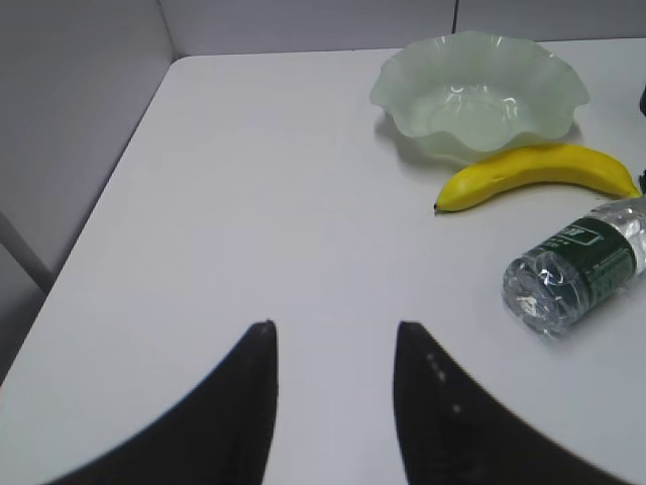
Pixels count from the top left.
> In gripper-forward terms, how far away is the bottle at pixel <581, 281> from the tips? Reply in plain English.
In the gripper's forward direction, the gap from the tips to the bottle at pixel <581, 281> measures 8 inches.
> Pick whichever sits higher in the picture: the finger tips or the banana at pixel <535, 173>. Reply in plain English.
In the picture, the banana at pixel <535, 173> appears higher than the finger tips.
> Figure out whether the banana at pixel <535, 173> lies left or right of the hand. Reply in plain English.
From the hand's current position, the banana at pixel <535, 173> is to the right.
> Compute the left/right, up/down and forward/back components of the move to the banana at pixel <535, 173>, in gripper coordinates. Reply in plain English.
The hand-frame displacement from the fingertips to the banana at pixel <535, 173> is 8 inches right, 2 inches down and 14 inches forward.
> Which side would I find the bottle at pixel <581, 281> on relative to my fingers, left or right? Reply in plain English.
Compared with the jaws, the bottle at pixel <581, 281> is off to the right.
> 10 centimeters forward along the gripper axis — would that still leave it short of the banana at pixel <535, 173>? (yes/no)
Yes.
